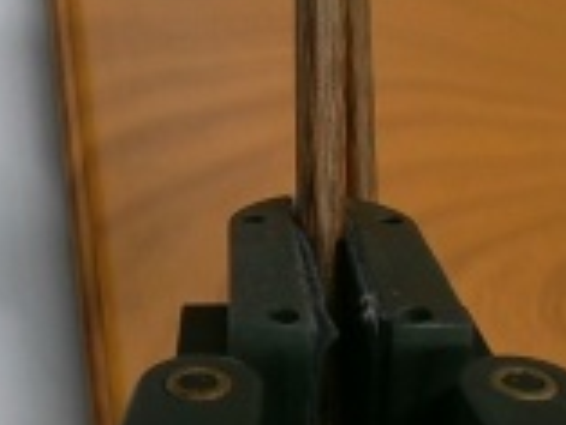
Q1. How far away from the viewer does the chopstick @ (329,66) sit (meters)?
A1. about 0.102 metres

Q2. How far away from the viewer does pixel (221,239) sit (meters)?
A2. about 0.157 metres

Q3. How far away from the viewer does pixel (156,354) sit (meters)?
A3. about 0.144 metres

